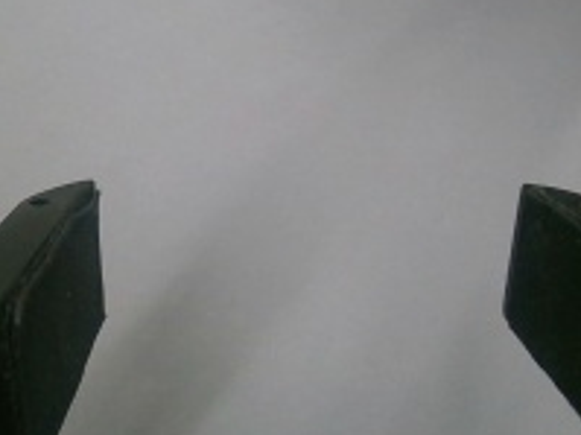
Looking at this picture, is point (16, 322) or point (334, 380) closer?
point (16, 322)

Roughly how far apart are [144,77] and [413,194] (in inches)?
3.15

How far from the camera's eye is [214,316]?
0.150m

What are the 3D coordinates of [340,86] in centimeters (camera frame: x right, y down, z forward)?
(1.4, -3.8, 18.5)

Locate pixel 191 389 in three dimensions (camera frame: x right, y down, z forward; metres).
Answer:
(-0.023, 0.039, 0.142)

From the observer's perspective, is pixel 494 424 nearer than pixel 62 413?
No

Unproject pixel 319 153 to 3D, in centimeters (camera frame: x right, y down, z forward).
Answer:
(0.8, -1.8, 17.5)

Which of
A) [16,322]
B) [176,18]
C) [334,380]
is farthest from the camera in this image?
[176,18]

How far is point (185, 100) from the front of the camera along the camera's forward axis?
170 mm

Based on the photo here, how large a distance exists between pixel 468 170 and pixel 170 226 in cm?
8.7

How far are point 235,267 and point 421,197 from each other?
57mm

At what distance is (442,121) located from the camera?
189 mm

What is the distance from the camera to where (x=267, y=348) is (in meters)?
0.150

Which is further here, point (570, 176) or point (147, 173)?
point (570, 176)

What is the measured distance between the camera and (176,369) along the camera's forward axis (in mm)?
143

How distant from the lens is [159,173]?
0.160 m

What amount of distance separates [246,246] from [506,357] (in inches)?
2.85

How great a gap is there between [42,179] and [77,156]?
0.011 meters

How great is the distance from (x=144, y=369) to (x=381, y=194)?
7.8cm

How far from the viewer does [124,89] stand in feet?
0.546

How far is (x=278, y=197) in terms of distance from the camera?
0.167m

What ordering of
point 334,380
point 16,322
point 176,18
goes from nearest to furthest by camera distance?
1. point 16,322
2. point 334,380
3. point 176,18

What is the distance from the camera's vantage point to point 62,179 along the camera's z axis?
153 millimetres
